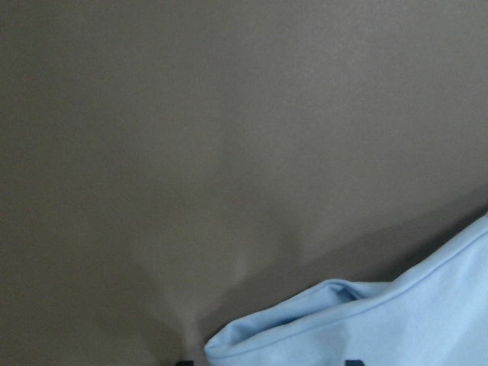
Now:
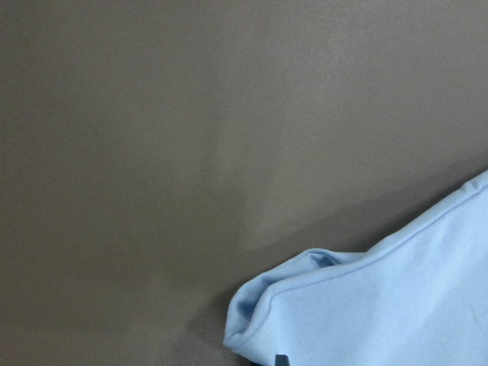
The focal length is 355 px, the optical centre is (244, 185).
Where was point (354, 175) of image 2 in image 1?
[360, 216]
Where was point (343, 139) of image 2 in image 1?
[349, 179]
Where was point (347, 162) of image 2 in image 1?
[352, 202]
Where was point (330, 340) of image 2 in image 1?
out of view
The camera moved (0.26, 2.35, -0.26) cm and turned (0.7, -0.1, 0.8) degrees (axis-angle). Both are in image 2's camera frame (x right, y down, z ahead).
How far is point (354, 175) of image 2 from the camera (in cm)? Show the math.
Same point in image 1: (360, 216)
Lens distortion: small
Corrected for the turn = (360, 216) rotated by (-0.7, 0.1, -0.8) degrees = (361, 219)
Parallax in y = 219 - 175 = 44 px
Pixels from centre = 219 - 185 = 34 px
Depth = (focal length · move down - pixels from centre · move ahead) / parallax = (355 · 2.35 - 34 · (-0.26)) / 44 = (834.25 - (-8.84)) / 44 = 843.09 / 44 = 19.2 cm
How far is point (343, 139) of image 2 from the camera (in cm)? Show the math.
Same point in image 1: (349, 179)
Lens distortion: small
Corrected for the turn = (349, 179) rotated by (-0.7, 0.1, -0.8) degrees = (350, 182)
Parallax in y = 182 - 139 = 43 px
Pixels from centre = 182 - 185 = -3 px
Depth = (focal length · move down - pixels from centre · move ahead) / parallax = (355 · 2.35 - (-3) · (-0.26)) / 43 = (834.25 - 0.78) / 43 = 833.47 / 43 = 19.4 cm
